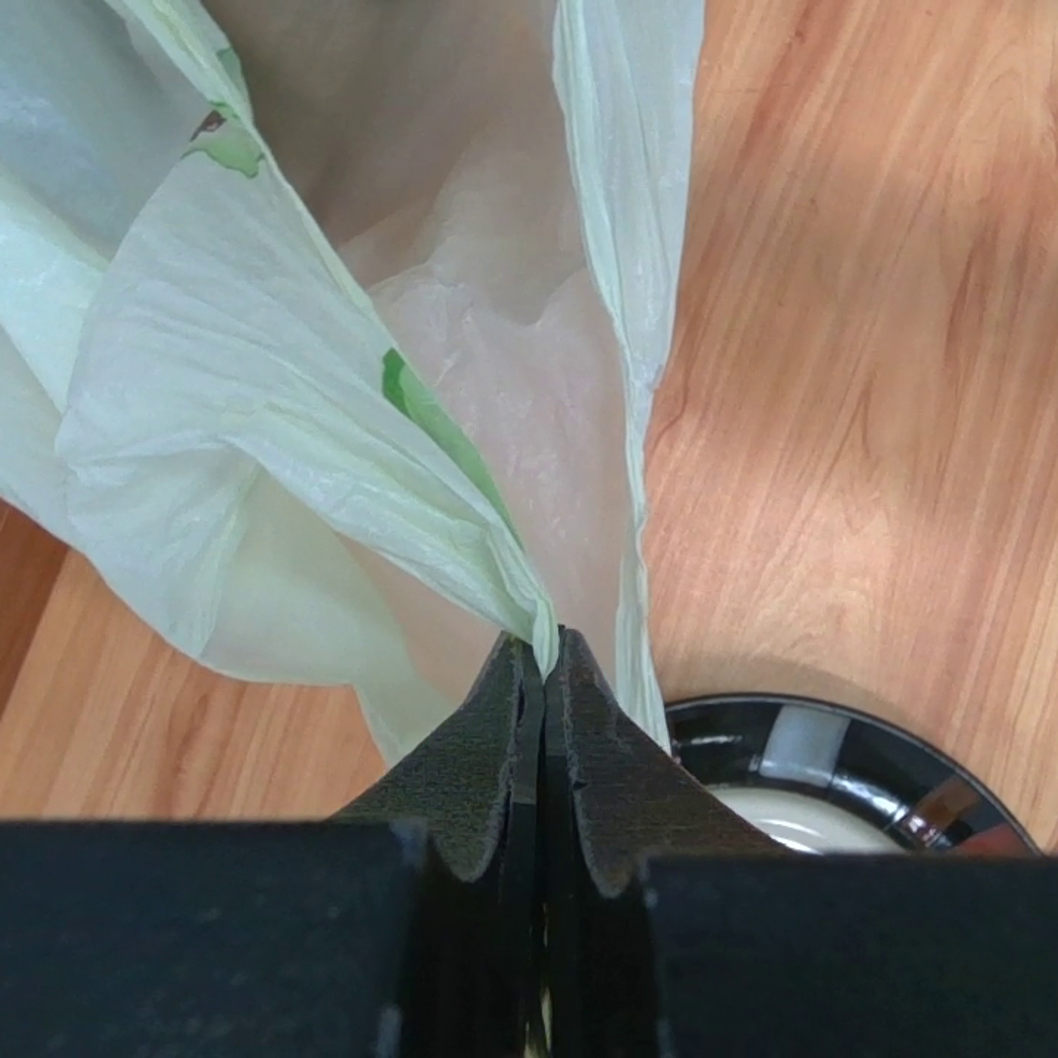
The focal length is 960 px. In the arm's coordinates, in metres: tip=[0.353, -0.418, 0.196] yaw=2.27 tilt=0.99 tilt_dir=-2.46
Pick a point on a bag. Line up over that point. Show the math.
Bag: pixel (291, 372)
Where the gripper would land: (533, 654)
Error right in the image ~ -0.040 m
Error up in the image ~ 0.043 m
Image right, in the arm's axes = (cos(yaw), sin(yaw)) = (cos(2.27), sin(2.27)) = (-0.644, 0.765)
Image up, in the arm's axes = (-sin(yaw), cos(yaw)) = (-0.765, -0.644)
Move = error right * image right + error up * image up = -0.040 * (-0.644, 0.765) + 0.043 * (-0.765, -0.644) = (-0.007, -0.058) m
New position = tip + move = (0.353, -0.418) + (-0.007, -0.058) = (0.346, -0.476) m
Length of the move = sqrt((-0.007)**2 + (-0.058)**2) = 0.058 m
Lined up before moving (within 0.02 m)? 0.058 >= 0.02, so no
